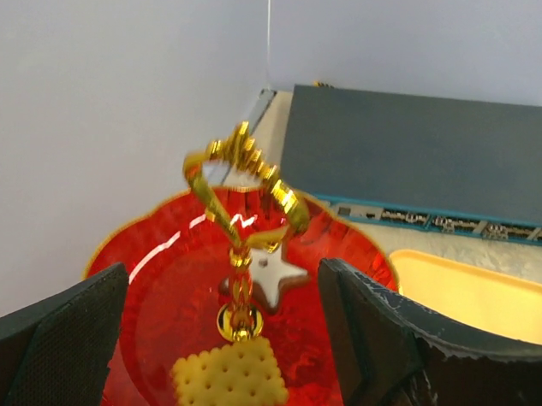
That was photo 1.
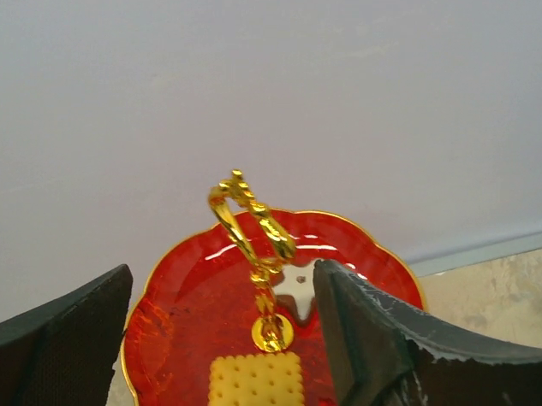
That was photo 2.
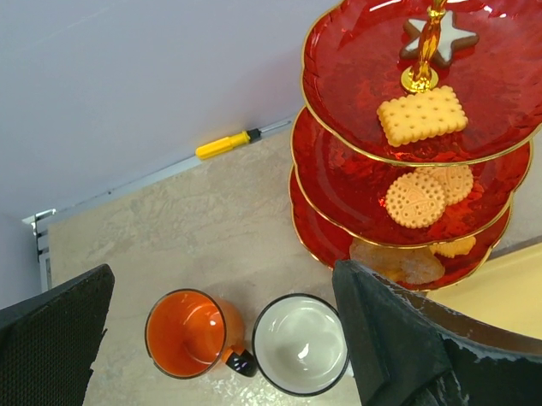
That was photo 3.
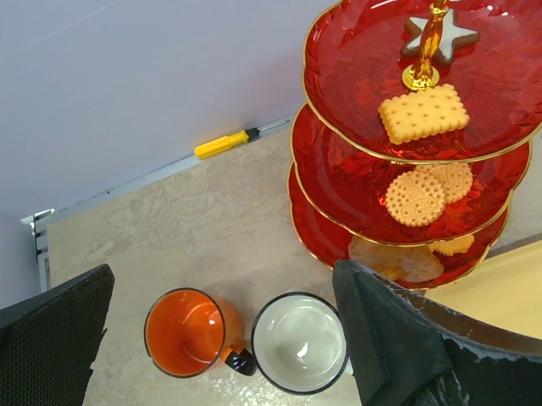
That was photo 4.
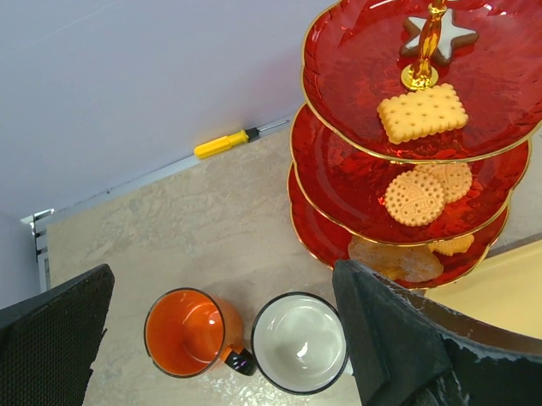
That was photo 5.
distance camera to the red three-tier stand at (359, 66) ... 25.4 cm.
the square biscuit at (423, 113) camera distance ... 23.2 cm.
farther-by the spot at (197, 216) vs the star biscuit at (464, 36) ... 24.9 cm.
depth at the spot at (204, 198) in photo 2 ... 38.7 cm.
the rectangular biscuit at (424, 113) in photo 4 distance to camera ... 23.2 cm.
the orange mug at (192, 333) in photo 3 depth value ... 44.5 cm.
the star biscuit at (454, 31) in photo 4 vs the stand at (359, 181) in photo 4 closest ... The star biscuit.
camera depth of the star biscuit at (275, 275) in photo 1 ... 19.6 cm.
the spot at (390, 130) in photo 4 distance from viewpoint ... 23.5 cm.
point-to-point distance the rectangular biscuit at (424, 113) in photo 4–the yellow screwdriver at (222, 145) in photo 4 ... 34.3 cm.
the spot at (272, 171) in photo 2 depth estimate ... 38.3 cm.
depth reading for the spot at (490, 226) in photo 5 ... 40.2 cm.
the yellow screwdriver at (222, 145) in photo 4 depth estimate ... 53.1 cm.
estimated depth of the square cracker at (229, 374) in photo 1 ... 15.9 cm.
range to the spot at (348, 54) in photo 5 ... 25.6 cm.
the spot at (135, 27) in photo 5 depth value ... 35.5 cm.
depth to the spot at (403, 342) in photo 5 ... 8.9 cm.
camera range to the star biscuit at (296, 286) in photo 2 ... 21.9 cm.
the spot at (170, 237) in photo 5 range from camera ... 49.7 cm.
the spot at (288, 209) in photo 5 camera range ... 48.0 cm.
